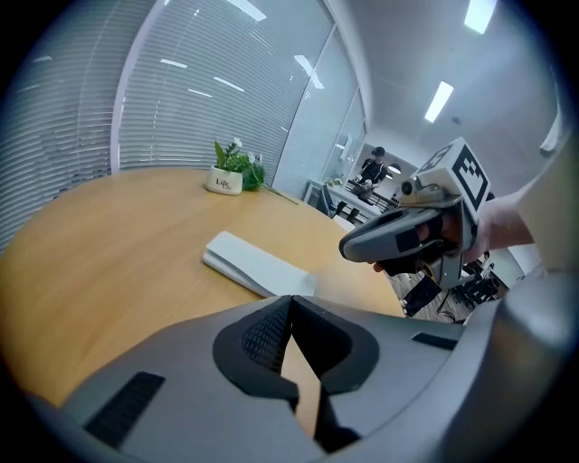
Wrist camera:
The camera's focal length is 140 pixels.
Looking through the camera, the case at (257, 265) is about 206 millimeters away.
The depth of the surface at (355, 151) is 3012 millimeters.
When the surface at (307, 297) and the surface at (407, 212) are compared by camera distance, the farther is the surface at (407, 212).
